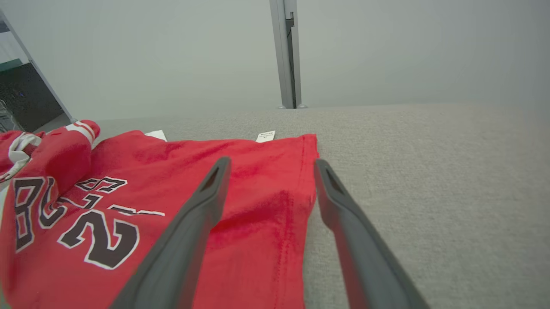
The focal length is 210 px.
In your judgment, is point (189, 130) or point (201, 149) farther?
point (189, 130)

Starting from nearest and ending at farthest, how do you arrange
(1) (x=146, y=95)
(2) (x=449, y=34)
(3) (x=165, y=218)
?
1. (3) (x=165, y=218)
2. (2) (x=449, y=34)
3. (1) (x=146, y=95)

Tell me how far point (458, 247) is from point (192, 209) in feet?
0.606

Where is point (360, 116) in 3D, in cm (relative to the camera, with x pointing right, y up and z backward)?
(13.7, 5.7, -33.1)

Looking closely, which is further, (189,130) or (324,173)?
(189,130)

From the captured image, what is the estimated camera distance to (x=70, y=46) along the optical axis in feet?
2.309

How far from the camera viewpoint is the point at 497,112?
29.4cm

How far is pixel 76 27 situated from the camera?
2.154ft

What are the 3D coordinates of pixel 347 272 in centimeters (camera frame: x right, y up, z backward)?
(2.4, -3.9, -6.6)

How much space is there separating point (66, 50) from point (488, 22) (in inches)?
50.21

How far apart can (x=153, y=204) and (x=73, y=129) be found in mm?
148

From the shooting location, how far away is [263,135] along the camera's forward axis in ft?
0.977

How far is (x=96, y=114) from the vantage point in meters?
0.874

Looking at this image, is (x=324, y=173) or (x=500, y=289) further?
(x=500, y=289)

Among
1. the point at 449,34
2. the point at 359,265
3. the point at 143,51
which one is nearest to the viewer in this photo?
the point at 359,265

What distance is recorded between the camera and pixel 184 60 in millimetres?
662

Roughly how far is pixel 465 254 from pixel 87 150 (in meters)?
0.373

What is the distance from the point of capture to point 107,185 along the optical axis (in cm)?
23.5

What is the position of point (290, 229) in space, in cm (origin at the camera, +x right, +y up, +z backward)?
(1.2, -5.6, -15.3)

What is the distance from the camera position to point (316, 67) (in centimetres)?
60.0

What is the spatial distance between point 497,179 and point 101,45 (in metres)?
1.009

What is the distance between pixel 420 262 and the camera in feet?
0.469

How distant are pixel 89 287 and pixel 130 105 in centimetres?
84.9
